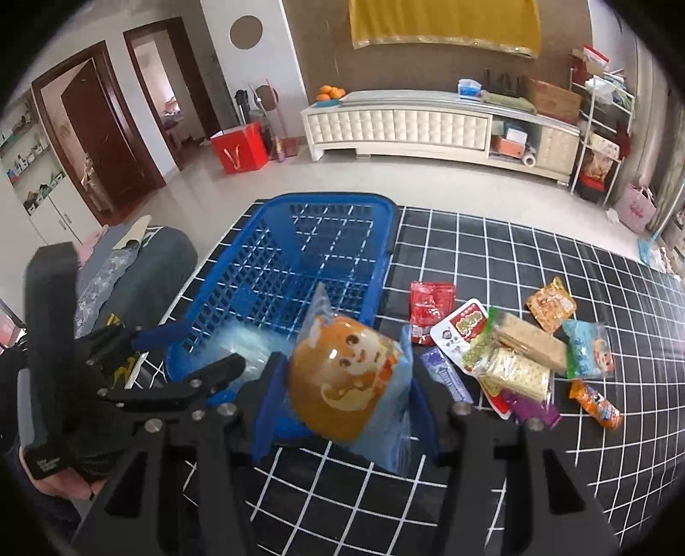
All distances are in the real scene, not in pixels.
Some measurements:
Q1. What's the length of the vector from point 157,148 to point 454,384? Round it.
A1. Roughly 319 cm

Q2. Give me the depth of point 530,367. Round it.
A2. Roughly 24 cm

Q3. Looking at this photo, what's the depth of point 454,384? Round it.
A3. Roughly 25 cm

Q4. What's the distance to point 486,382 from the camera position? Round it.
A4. Roughly 25 cm

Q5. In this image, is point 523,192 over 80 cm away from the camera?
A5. Yes

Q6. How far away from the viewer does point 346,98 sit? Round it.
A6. Roughly 128 cm

